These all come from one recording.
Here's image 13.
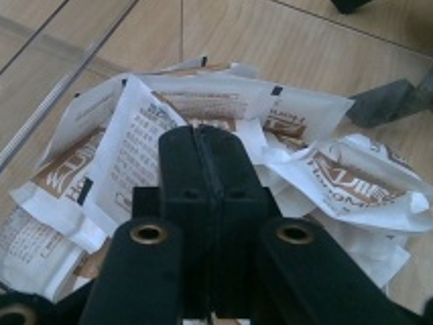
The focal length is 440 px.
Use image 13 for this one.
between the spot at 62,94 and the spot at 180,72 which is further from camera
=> the spot at 180,72
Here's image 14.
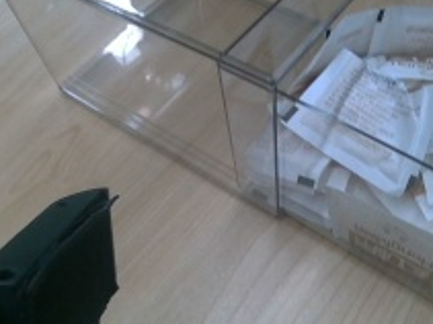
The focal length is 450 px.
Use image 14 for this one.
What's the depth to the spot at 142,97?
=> about 246 mm
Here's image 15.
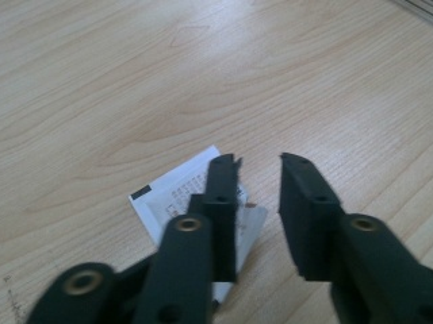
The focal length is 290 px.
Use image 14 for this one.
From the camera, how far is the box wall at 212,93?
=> about 195 mm
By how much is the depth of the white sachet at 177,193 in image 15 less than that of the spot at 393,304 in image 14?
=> 72 mm
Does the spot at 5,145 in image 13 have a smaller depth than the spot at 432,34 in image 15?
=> no
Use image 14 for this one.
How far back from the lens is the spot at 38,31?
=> about 269 mm
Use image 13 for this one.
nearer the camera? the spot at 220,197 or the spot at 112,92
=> the spot at 220,197
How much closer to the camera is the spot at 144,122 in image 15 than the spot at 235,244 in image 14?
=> 76 mm
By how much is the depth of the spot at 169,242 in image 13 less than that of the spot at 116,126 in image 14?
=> 232 mm
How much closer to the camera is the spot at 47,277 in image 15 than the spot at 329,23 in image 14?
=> 41 mm
